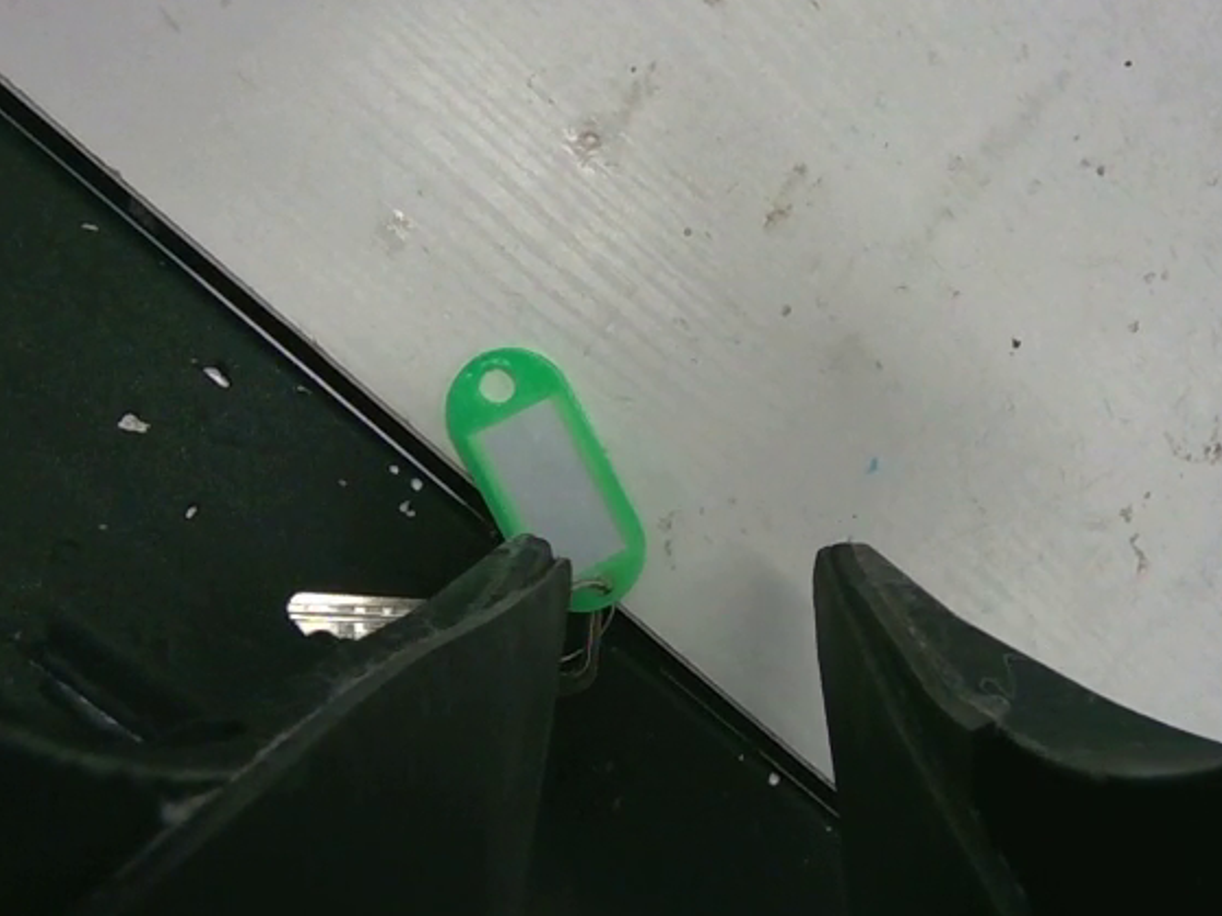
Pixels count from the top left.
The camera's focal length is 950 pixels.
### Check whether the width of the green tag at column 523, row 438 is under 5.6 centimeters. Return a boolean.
true

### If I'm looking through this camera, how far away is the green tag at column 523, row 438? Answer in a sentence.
The camera sees the green tag at column 523, row 438 at a depth of 16.7 centimeters.

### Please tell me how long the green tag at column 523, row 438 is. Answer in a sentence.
Taking its longest dimension, the green tag at column 523, row 438 measures about 4.9 centimeters.

